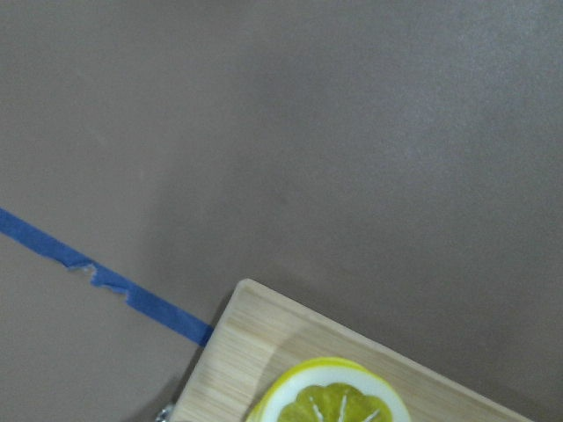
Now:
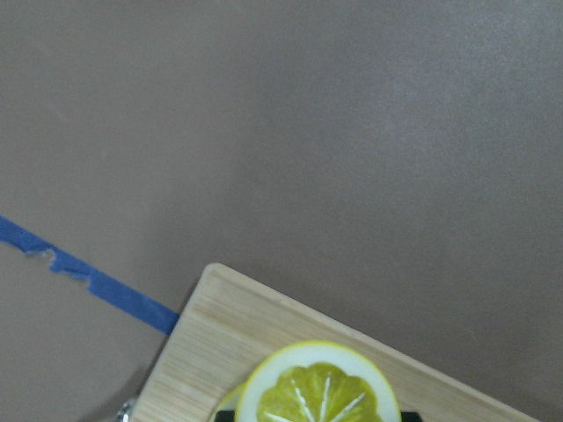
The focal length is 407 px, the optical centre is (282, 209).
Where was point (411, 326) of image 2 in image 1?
[429, 339]
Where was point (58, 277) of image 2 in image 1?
[99, 291]
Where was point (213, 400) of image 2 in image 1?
[245, 407]
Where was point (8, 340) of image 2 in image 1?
[52, 349]
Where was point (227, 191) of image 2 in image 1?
[255, 210]
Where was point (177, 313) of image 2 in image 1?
[209, 325]
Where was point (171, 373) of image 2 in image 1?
[206, 382]
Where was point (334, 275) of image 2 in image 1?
[356, 290]
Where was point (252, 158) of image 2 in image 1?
[278, 180]
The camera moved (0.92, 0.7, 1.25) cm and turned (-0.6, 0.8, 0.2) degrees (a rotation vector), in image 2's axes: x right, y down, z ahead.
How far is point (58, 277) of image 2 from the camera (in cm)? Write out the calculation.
In image 1: (99, 291)
Lens distortion: small
Without the rotation = (99, 291) rotated by (0.6, -0.8, -0.2) degrees = (93, 288)
Disparity in x = 93 - 58 = 35 px
Pixels from centre = 93 - 282 = -189 px
Depth = (focal length * move right - pixels from centre * move ahead) / disparity = (407 * 0.92 - (-189) * 1.25) / 35 = (374.44 - (-236.25)) / 35 = 610.69 / 35 = 17.4 cm
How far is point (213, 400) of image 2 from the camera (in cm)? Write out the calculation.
In image 1: (245, 407)
Lens distortion: small
Without the rotation = (245, 407) rotated by (0.6, -0.8, -0.2) degrees = (240, 402)
Disparity in x = 240 - 213 = 27 px
Pixels from centre = 240 - 282 = -42 px
Depth = (focal length * move right - pixels from centre * move ahead) / disparity = (407 * 0.92 - (-42) * 1.25) / 27 = (374.44 - (-52.5)) / 27 = 426.94 / 27 = 15.8 cm
